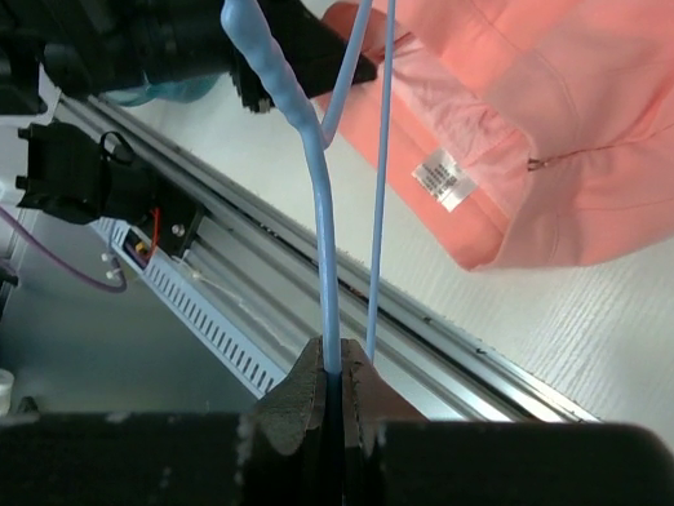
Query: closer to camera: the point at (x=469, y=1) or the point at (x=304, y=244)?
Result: the point at (x=469, y=1)
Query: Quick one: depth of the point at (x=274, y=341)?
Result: 471 millimetres
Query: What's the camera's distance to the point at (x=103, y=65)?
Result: 291 millimetres
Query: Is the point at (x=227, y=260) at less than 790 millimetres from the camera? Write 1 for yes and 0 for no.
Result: 1
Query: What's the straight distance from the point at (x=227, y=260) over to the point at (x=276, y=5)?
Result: 268 millimetres
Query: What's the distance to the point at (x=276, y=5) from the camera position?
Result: 317 millimetres
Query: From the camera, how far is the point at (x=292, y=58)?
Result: 343 millimetres
